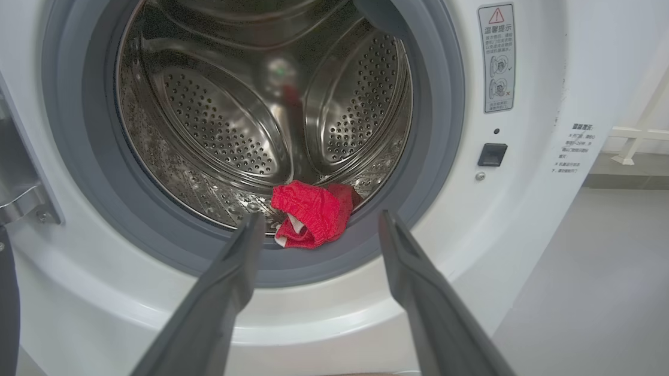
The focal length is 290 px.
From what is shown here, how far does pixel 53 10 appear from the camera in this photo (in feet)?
0.522

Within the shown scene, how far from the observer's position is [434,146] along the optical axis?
252 mm

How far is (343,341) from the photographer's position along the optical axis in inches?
14.16

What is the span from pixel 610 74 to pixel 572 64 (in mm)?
37

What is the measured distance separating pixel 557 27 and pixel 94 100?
13.55 inches

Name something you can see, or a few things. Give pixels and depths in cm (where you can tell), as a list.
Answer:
- grey ring [87, 173]
- drum [208, 113]: 50.9 cm

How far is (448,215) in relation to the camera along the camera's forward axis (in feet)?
0.973

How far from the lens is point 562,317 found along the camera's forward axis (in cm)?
67.0

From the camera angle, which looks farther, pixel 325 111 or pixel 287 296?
pixel 325 111

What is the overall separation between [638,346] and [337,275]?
2.427ft

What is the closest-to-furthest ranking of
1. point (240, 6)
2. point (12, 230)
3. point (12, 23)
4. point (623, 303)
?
point (12, 23) < point (12, 230) < point (240, 6) < point (623, 303)

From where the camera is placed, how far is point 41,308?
10.72 inches

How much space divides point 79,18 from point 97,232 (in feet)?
0.598

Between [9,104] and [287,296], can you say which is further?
[287,296]

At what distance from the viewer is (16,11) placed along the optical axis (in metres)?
0.156

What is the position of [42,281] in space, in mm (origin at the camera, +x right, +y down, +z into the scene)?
(-274, 89, 254)

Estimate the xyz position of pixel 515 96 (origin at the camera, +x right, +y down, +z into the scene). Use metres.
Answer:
(0.148, -0.074, 0.235)

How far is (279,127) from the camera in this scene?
0.570 meters
